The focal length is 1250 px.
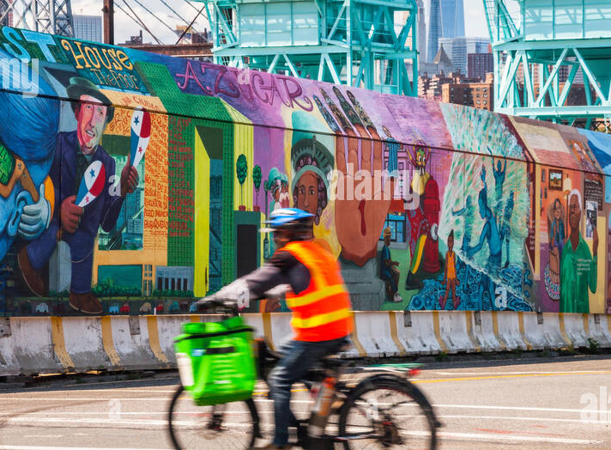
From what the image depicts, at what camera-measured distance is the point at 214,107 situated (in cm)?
2267

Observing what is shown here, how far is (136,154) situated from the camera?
68.9 ft

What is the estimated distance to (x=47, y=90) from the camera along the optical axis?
19.7m

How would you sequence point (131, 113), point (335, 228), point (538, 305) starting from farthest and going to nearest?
point (538, 305) → point (335, 228) → point (131, 113)

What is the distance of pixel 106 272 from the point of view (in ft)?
67.1

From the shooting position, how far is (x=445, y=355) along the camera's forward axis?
24.2 meters

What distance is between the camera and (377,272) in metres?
25.8

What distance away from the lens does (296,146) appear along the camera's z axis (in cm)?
2425

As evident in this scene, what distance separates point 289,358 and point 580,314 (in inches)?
812

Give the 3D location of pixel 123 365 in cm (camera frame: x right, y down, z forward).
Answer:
(-267, 206, 1848)

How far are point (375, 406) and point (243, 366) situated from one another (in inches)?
38.3

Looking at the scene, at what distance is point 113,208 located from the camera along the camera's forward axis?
67.6 feet

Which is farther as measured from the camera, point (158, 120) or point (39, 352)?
point (158, 120)

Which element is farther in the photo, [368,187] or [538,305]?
[538,305]

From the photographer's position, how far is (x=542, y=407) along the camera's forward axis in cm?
1459

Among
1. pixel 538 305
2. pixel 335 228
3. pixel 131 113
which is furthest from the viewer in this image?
pixel 538 305

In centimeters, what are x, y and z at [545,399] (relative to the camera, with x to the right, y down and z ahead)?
(301, 220, 1553)

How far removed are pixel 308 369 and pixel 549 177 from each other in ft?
75.6

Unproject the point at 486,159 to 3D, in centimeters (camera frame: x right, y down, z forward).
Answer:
(421, -153, 2889)

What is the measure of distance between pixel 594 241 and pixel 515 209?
148 inches

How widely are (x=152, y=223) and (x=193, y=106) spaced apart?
2.39 metres

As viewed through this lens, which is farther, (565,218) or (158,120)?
(565,218)

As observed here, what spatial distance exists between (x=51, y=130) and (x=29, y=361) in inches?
162
